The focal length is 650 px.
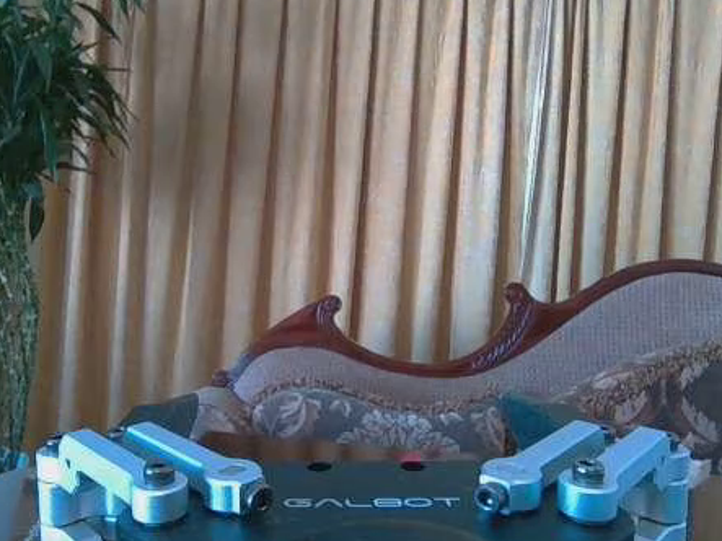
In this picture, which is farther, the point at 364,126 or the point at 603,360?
the point at 364,126

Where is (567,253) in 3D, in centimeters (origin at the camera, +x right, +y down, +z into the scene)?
(79.4, -6.7, 252.5)

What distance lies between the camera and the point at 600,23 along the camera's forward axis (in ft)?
8.224

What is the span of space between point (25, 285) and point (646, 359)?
178.2 centimetres

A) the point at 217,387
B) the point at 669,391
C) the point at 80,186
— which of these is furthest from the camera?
the point at 80,186

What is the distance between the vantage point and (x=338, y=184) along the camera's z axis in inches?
98.05

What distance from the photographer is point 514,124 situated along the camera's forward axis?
97.67 inches

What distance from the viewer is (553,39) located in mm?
2475

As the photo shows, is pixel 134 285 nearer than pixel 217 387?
No

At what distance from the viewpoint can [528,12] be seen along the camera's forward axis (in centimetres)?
246.8

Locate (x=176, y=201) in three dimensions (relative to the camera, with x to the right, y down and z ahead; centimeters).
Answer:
(-72.9, -27.4, 249.2)

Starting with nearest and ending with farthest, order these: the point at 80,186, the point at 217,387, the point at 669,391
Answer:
1. the point at 669,391
2. the point at 217,387
3. the point at 80,186

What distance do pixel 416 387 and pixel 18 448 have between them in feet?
4.007

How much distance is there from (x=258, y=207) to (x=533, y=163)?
3.516ft

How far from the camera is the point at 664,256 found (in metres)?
2.458

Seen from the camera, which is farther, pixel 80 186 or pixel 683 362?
pixel 80 186

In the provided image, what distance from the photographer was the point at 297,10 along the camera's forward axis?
247.0 centimetres

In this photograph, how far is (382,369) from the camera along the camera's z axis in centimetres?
194.5

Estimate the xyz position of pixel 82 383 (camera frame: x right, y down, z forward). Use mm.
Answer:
(-1105, 450, 2480)

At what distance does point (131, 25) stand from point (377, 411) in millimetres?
1797

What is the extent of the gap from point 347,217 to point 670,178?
49.49 inches

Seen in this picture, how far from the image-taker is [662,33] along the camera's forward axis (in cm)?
251.8

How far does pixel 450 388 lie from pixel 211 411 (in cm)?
68.6
